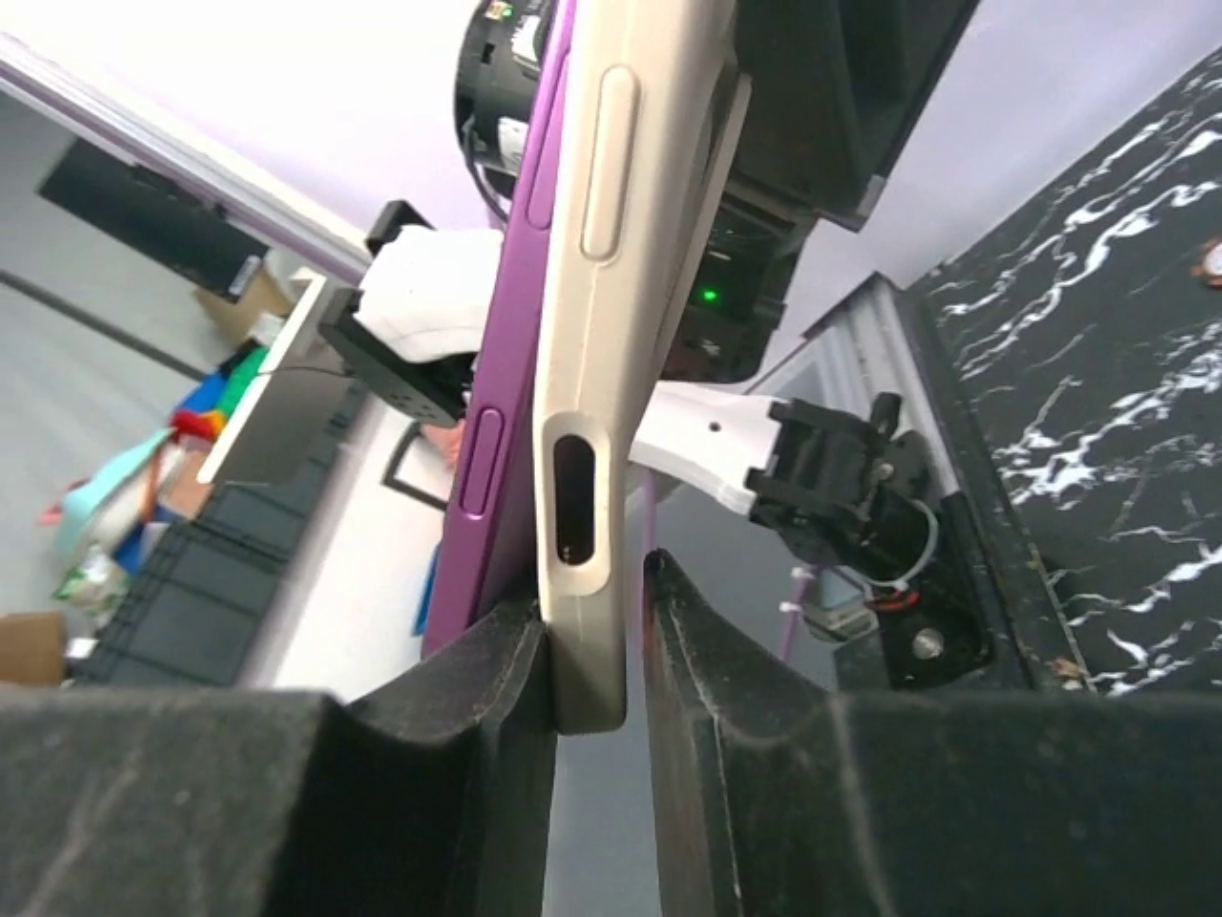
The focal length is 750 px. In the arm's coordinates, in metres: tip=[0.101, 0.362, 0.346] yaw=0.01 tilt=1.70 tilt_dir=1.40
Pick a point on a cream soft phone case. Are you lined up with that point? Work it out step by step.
Cream soft phone case: pixel (583, 287)
Going straight down, the gripper lands: right of the image
Error right in the image ≈ 0.057 m, after correcting for the viewing angle (in raw pixels, the point is left of the landing spot)
Error up in the image ≈ -0.033 m
Image right, in the arm's axes = (cos(yaw), sin(yaw)) = (cos(0.01), sin(0.01)) = (1.000, 0.010)
Image up, in the arm's axes = (-sin(yaw), cos(yaw)) = (-0.010, 1.000)
Move = error right · image right + error up · image up = 0.057 · (1.000, 0.010) + (-0.033) · (-0.010, 1.000) = (0.057, -0.032) m
Target = tip + move = (0.101, 0.362) + (0.057, -0.032) = (0.158, 0.330) m
Distance to move = √(0.057² + (-0.032)²) = 0.065 m
Lined up (within 0.02 m)? 0.065 ≥ 0.02, so no
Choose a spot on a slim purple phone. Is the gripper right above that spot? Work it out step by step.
Slim purple phone: pixel (501, 383)
Going straight down, the gripper lands: right of the image
Error right in the image ≈ 0.036 m, after correcting for the viewing angle (in raw pixels, the point is left of the landing spot)
Error up in the image ≈ -0.022 m
Image right, in the arm's axes = (cos(yaw), sin(yaw)) = (cos(0.01), sin(0.01)) = (1.000, 0.010)
Image up, in the arm's axes = (-sin(yaw), cos(yaw)) = (-0.010, 1.000)
Move = error right · image right + error up · image up = 0.036 · (1.000, 0.010) + (-0.022) · (-0.010, 1.000) = (0.036, -0.022) m
Target = tip + move = (0.101, 0.362) + (0.036, -0.022) = (0.137, 0.340) m
Distance to move = √(0.036² + (-0.022)²) = 0.042 m
Lined up (within 0.02 m)? 0.042 ≥ 0.02, so no
